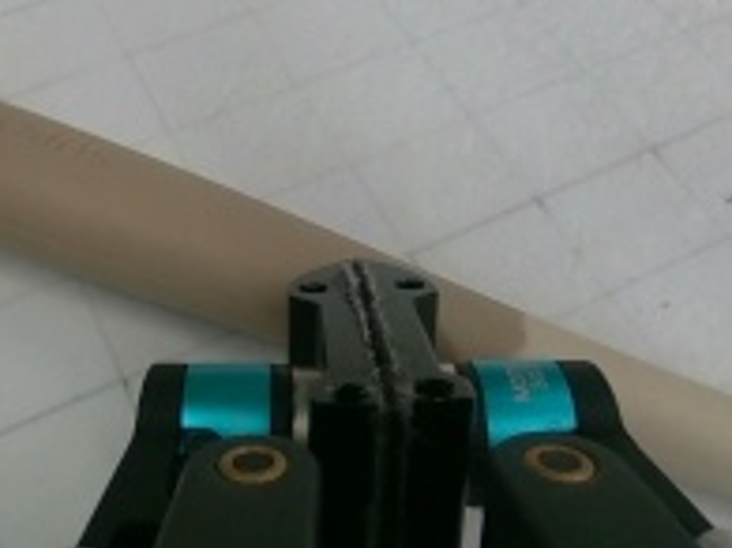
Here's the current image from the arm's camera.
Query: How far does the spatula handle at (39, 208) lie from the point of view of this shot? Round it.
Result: 10 cm, roughly.
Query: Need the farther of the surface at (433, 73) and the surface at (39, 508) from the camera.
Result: The surface at (433, 73) is further away.
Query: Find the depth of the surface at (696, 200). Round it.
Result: Maybe 14 cm.
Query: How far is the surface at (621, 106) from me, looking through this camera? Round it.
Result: 15 cm from the camera.
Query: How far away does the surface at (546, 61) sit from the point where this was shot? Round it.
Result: The depth is 15 cm.
